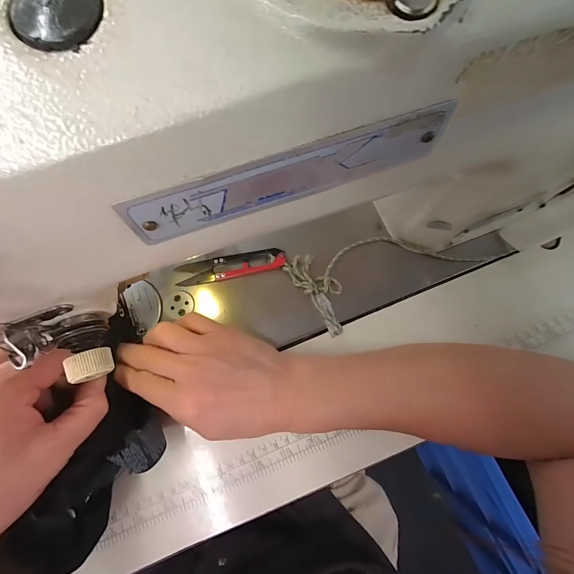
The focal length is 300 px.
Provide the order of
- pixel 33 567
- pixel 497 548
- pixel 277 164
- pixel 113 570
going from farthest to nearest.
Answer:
pixel 497 548, pixel 113 570, pixel 33 567, pixel 277 164

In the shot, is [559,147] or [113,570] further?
[113,570]

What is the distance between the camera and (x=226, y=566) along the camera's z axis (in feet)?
1.099

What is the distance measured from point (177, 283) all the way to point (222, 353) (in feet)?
0.316

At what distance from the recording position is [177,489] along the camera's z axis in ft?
0.814

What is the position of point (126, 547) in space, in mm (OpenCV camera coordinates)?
(-129, 210, 241)

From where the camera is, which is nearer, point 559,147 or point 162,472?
point 559,147

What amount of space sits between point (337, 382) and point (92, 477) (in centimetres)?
18.5

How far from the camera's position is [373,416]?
0.722ft

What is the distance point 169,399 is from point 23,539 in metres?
0.103

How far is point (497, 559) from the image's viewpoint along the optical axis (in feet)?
2.172

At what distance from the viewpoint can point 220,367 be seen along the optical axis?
0.220m

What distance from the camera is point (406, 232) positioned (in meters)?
0.287

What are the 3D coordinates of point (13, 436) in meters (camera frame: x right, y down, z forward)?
(-0.149, 0.082, 0.163)

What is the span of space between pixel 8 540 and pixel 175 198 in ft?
0.727

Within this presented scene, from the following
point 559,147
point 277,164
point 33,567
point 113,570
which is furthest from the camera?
point 113,570

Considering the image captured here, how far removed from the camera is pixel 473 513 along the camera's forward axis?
2.217 feet

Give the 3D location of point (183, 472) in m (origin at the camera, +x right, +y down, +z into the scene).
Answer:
(-0.087, 0.156, 0.250)

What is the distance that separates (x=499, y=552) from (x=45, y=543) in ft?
2.819

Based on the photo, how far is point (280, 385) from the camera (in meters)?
0.221

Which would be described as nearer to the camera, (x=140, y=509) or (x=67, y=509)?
(x=67, y=509)

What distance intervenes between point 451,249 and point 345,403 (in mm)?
185

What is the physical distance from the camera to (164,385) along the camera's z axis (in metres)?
0.222
